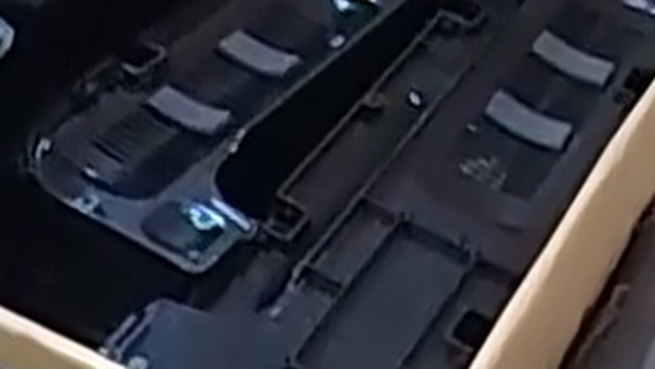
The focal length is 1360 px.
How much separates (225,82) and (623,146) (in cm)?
26.4

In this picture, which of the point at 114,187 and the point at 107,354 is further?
the point at 114,187

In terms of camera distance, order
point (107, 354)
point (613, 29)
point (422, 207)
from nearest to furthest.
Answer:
1. point (107, 354)
2. point (422, 207)
3. point (613, 29)

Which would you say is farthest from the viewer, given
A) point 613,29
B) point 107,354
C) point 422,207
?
point 613,29

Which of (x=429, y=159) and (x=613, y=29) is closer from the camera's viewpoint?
(x=429, y=159)

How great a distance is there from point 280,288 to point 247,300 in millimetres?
21

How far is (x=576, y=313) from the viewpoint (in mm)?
810

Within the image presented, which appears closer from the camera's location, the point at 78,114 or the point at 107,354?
the point at 107,354

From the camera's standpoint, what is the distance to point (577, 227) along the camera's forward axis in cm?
74.9

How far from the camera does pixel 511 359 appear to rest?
706 millimetres

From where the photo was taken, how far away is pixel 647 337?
2.536 ft

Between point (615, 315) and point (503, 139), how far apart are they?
0.429 feet

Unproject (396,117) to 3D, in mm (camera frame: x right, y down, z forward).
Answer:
(45, -44, 889)

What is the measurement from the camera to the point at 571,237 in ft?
2.444

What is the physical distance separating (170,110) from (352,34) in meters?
0.143

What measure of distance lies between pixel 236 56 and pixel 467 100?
0.520 ft

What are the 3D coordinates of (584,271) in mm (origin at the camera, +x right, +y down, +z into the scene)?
(154, 52, 804)

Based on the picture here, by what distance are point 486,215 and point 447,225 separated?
0.089 ft

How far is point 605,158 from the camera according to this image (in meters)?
0.778

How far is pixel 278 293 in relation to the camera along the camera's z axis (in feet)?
2.478

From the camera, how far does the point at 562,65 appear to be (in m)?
0.894

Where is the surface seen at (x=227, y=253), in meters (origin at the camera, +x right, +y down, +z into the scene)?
(-0.056, 0.039, 0.772)

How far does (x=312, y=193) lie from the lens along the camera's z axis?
2.725ft
